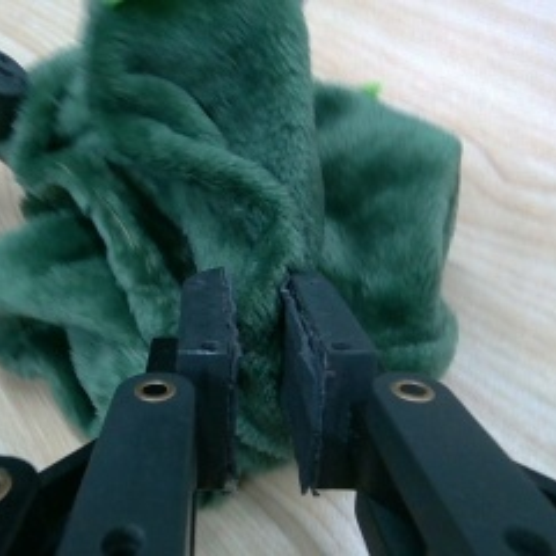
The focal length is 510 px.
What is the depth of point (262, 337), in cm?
9.2
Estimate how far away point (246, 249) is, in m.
0.10
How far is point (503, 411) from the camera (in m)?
0.14
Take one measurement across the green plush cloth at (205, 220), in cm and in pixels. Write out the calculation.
True size ~ 10.4 cm
Opposite edges: (17, 175), (438, 276)
Size in the image = sqrt((438 - 17)**2 + (276 - 175)**2) = 433 px
